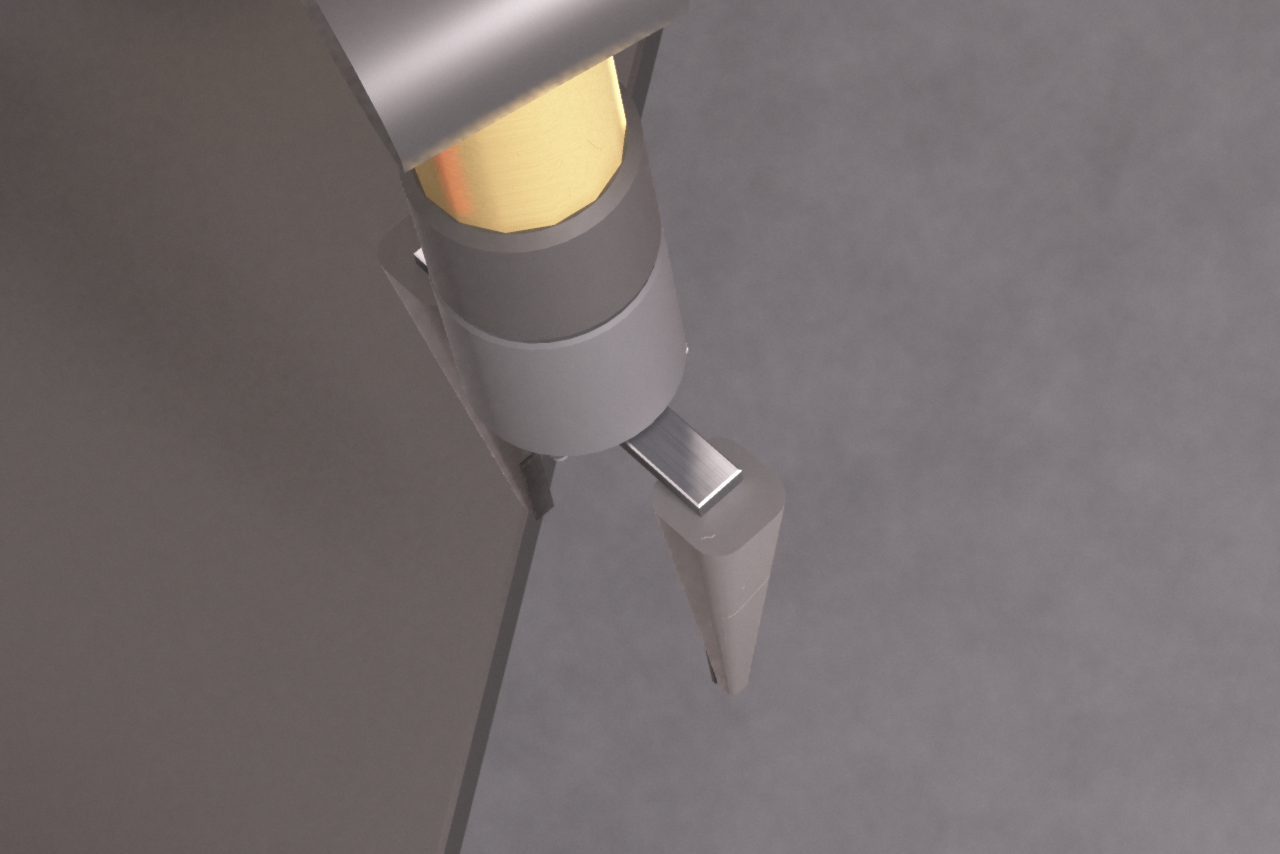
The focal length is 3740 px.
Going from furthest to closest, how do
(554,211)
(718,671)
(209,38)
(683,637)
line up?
(683,637) → (209,38) → (718,671) → (554,211)

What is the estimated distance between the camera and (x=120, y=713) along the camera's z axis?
1.193 meters

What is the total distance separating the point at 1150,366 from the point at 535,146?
107.5cm

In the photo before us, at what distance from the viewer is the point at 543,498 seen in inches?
42.12

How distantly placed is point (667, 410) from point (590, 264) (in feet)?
0.274

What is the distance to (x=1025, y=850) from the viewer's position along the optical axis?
179.4 cm

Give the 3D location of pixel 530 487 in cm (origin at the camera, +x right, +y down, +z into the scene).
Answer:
(-3.1, 1.7, 106.0)

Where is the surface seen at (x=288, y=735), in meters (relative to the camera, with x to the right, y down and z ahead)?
(-0.111, 0.098, 1.185)

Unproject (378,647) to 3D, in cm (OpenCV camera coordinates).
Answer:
(-8.3, 7.0, 119.1)

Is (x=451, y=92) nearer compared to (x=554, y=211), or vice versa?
(x=451, y=92)

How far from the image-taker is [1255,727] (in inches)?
70.89

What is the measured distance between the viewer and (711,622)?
3.217 feet

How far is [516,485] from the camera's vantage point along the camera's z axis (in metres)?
1.061

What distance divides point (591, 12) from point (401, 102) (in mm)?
44

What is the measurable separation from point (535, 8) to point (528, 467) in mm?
292

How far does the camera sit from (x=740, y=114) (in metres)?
1.924

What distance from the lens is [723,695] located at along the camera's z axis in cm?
183.2

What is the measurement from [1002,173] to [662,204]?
174 mm

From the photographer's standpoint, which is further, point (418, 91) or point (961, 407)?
point (961, 407)

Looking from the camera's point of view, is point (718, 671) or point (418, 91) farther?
point (718, 671)

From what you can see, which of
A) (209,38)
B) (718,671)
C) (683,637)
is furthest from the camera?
(683,637)

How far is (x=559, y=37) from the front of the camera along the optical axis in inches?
30.84

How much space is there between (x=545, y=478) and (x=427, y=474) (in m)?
0.150
